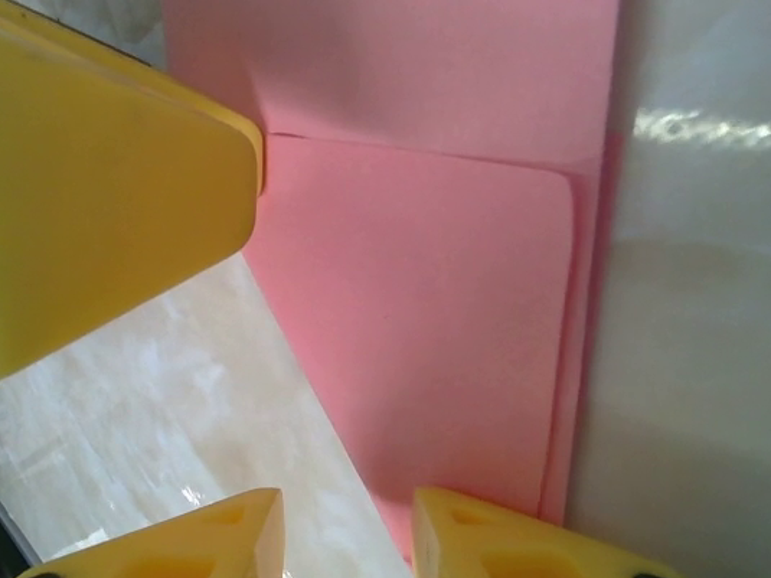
Q: How far away is the pink paper @ (411, 271) from the hand's fingertips, in inches? Number only.
A: 1.6
Q: The pink sheet @ (471, 52) is the target. How far do I shift sideways and vertically to align, in inches? Number only. Use signs: + is right and down.
A: 0.6, -2.7
Q: how far ahead along the gripper direction is the pink sheet @ (471, 52)
In inches, please. Number only.
A: 0.4
